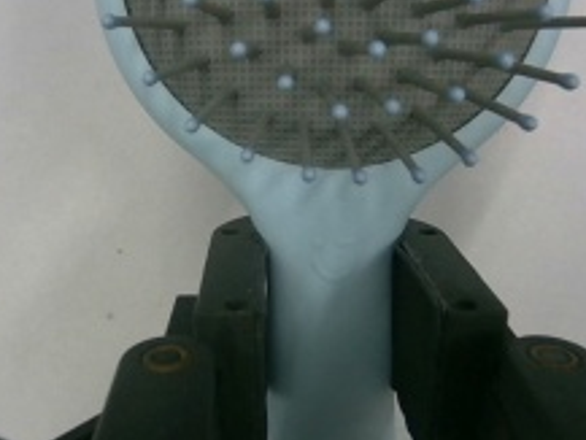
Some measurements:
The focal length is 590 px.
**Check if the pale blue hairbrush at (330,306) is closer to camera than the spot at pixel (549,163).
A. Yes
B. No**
A. Yes

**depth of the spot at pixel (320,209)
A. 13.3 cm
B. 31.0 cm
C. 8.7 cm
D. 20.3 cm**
C. 8.7 cm

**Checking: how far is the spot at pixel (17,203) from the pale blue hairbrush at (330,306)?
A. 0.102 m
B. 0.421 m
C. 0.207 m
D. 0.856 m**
A. 0.102 m

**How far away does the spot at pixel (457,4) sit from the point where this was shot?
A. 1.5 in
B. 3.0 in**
B. 3.0 in

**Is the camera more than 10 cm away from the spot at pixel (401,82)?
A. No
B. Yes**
A. No

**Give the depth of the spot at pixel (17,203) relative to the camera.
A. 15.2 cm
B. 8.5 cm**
A. 15.2 cm

